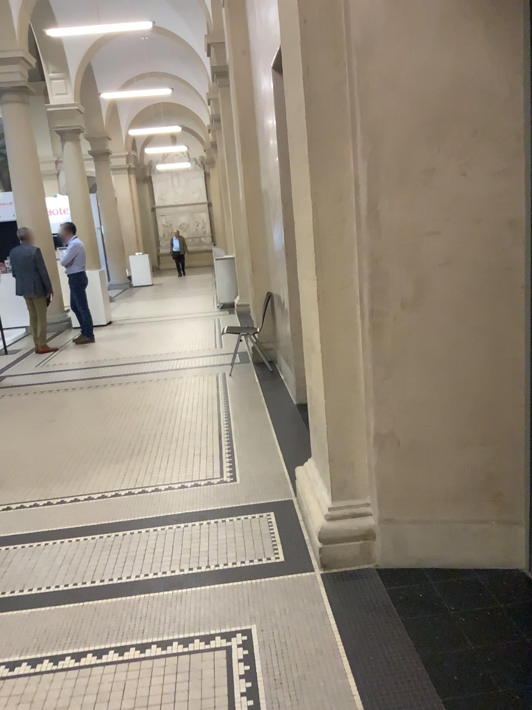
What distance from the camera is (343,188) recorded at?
7.84 feet

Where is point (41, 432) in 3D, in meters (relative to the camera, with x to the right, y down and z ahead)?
(-1.83, 0.65, 4.81)

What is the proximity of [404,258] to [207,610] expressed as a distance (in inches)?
63.7

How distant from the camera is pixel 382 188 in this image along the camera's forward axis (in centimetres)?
228

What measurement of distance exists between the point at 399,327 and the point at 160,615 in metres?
1.51

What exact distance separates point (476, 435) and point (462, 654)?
32.5 inches

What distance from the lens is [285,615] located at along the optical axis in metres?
2.32

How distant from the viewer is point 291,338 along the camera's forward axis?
472cm

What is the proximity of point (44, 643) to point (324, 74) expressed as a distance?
8.05ft

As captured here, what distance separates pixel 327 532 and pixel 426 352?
0.92m

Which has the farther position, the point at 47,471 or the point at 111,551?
the point at 47,471

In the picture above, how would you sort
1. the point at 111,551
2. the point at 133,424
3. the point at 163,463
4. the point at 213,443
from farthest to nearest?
1. the point at 133,424
2. the point at 213,443
3. the point at 163,463
4. the point at 111,551

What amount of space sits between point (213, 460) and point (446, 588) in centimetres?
193

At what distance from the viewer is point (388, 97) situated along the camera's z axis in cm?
220

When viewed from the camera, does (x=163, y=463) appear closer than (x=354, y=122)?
No

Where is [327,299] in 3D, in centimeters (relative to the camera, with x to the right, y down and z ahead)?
(25, -23, 250)

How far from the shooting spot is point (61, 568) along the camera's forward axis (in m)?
2.83

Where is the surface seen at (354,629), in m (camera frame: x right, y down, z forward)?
(0.33, 1.03, 2.21)

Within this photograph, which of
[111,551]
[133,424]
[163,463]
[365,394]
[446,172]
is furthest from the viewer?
[133,424]

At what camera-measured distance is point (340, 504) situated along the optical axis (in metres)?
2.69

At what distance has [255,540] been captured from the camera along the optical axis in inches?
115

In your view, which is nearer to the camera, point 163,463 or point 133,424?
point 163,463

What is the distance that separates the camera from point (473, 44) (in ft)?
6.96
